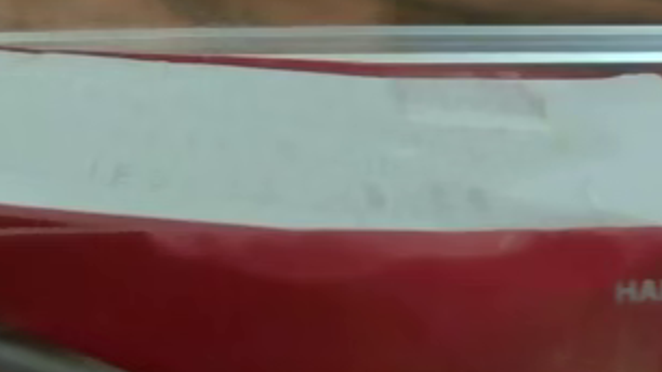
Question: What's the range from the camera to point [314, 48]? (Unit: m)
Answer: It's roughly 0.220 m from the lens.

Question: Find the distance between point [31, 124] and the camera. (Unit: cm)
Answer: Approximately 6.7 cm.

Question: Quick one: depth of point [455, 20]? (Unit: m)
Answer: Roughly 0.226 m from the viewpoint.

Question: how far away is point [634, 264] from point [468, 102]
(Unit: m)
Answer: Around 0.026 m.

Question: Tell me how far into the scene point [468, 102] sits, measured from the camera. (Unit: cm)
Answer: Approximately 7.7 cm.

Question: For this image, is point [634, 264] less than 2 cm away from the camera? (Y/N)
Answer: N

